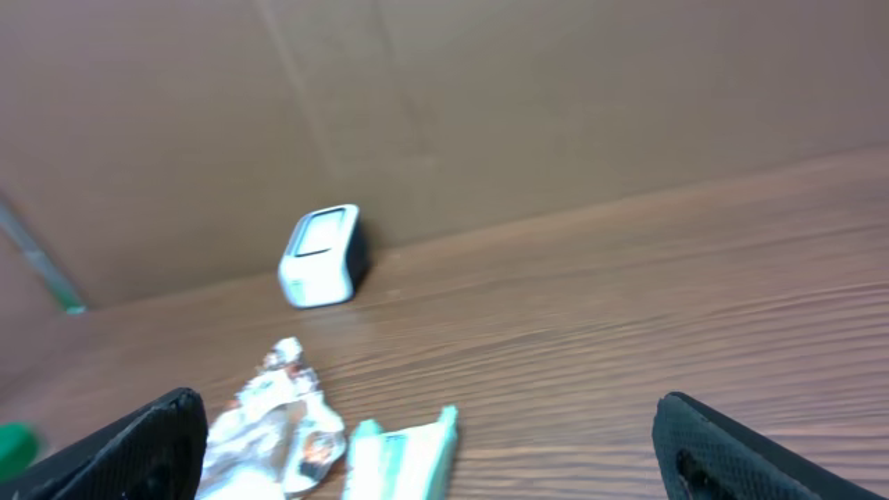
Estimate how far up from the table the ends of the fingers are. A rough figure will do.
7in
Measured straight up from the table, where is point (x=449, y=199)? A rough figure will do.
2in
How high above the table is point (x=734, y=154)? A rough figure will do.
1in
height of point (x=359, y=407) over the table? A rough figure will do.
0in
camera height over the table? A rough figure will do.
10in
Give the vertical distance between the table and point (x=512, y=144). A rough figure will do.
4in
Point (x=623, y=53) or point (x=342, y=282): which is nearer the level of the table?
point (x=342, y=282)
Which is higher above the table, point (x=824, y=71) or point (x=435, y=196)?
point (x=824, y=71)
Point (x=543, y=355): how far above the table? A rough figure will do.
0in
